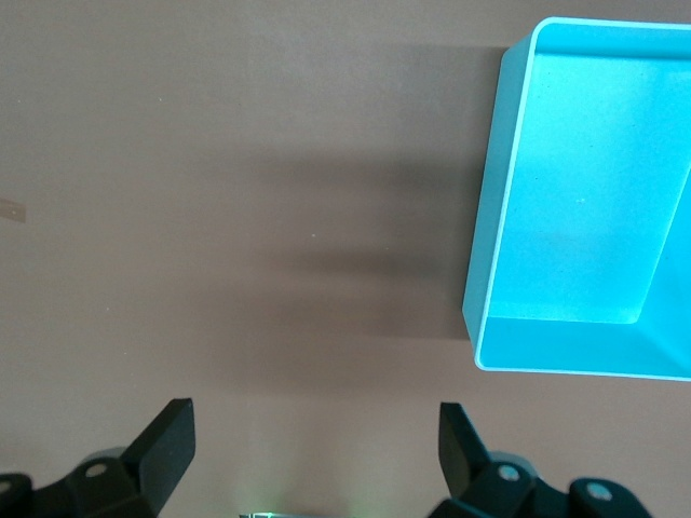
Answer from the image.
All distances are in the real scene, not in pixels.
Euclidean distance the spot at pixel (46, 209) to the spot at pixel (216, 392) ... 30.5 centimeters
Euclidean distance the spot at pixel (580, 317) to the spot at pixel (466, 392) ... 17.2 centimeters
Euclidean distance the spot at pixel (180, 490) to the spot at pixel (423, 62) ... 67.8 centimeters
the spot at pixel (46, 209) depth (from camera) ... 48.1 centimeters
